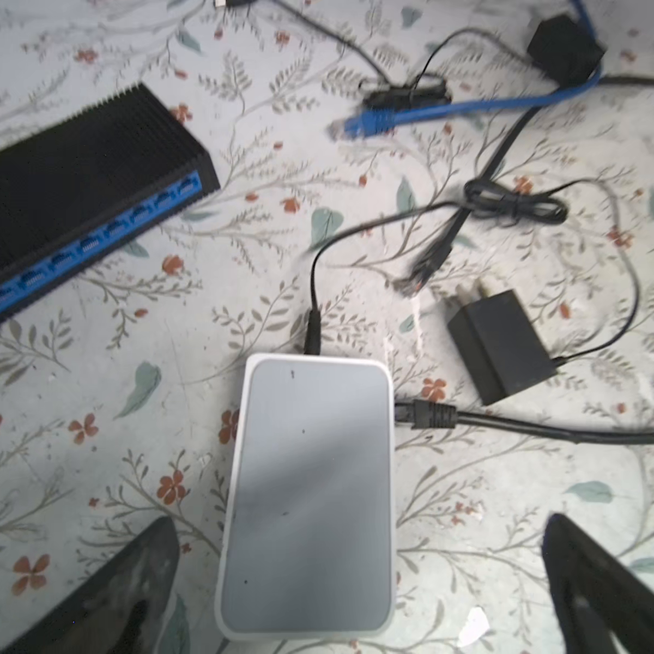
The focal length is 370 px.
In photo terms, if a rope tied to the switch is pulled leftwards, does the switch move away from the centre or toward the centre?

away from the centre

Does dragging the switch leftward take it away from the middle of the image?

yes

